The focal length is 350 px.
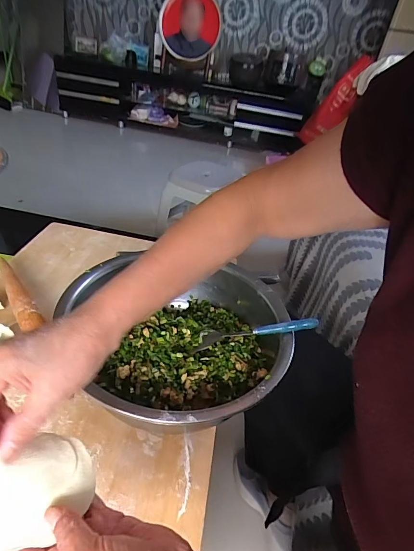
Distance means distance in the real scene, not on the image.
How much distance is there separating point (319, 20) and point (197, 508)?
8.126 feet

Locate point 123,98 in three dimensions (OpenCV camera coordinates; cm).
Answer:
(-59.6, -126.5, 247.7)

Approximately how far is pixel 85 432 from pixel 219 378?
0.538 feet

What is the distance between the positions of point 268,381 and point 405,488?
167mm

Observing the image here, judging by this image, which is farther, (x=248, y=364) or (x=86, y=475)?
(x=248, y=364)

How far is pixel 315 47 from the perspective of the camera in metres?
2.10

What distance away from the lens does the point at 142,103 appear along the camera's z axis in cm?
251.7

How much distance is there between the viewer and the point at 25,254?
2.093ft

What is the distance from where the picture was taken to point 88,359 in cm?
25.4

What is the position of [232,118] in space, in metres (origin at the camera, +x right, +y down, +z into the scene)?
(0.176, -1.072, 2.367)

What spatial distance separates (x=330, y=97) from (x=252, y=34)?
575 millimetres

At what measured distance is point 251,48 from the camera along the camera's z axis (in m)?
2.07

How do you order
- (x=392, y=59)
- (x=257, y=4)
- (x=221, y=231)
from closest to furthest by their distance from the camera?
(x=221, y=231) < (x=392, y=59) < (x=257, y=4)

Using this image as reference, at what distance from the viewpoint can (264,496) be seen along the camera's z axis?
661mm

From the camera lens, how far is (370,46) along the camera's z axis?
2.11 metres

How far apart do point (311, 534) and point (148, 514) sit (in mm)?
315

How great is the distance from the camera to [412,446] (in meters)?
0.20

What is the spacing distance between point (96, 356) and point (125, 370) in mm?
141

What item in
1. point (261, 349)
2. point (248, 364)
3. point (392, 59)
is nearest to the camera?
point (248, 364)

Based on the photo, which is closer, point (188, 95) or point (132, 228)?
point (132, 228)

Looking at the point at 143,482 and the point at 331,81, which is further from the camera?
the point at 331,81

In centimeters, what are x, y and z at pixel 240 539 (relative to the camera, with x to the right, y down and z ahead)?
(7.2, 56.1, 73.8)

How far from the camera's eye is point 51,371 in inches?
9.45
